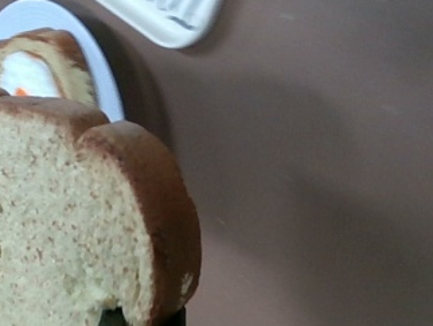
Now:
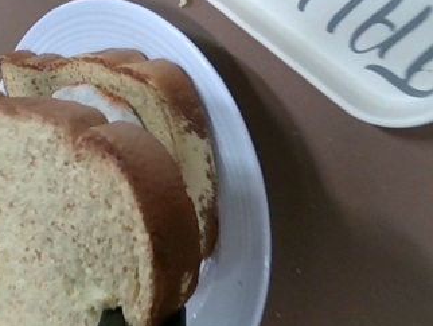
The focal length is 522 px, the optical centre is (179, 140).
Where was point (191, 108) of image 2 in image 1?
[74, 53]
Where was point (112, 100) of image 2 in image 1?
[33, 57]
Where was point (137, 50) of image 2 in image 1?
[48, 27]
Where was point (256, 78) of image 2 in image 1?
[120, 37]
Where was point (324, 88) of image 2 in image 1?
[146, 33]
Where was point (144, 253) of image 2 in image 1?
moved
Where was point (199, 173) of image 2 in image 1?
[84, 92]
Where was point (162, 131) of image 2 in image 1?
[59, 70]
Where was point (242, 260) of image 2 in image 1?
hidden
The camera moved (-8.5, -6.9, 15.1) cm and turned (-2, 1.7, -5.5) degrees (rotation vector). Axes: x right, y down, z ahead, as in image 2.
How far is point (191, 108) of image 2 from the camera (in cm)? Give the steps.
Same point in image 1: (74, 53)
Lens distortion: small
Corrected for the turn = (74, 53) rotated by (2, -1.7, 5.5) degrees = (67, 23)
Shift in x = 67 − 191 = -124 px
Pixels from centre = 67 − 179 = -112 px
Depth = (focal length × move right − pixels from centre × move ahead) / shift = (522 × (-8.5) − (-112) × 15.1) / (-124) = (-4437 − (-1691.2)) / (-124) = -2745.8 / (-124) = 22.1 cm
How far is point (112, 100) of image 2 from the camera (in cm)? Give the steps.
Same point in image 1: (33, 57)
Lens distortion: small
Corrected for the turn = (33, 57) rotated by (2, -1.7, 5.5) degrees = (25, 23)
Shift in x = 25 − 112 = -87 px
Pixels from centre = 25 − 179 = -154 px
Depth = (focal length × move right − pixels from centre × move ahead) / shift = (522 × (-8.5) − (-154) × 15.1) / (-87) = (-4437 − (-2325.4)) / (-87) = -2111.6 / (-87) = 24.3 cm
